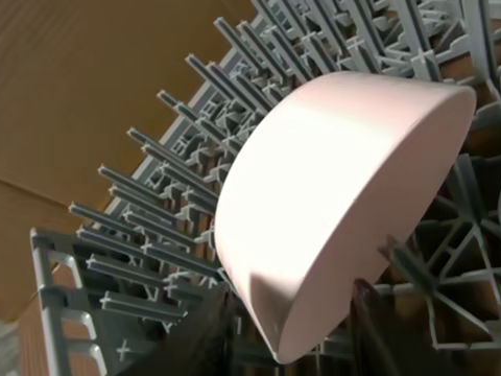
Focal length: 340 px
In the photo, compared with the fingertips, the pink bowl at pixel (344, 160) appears higher.
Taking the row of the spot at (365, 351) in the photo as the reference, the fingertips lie above it.
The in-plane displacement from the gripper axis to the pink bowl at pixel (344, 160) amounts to 1.5 cm right and 4.1 cm up.
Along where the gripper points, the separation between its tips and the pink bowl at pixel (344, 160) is 1.0 cm.
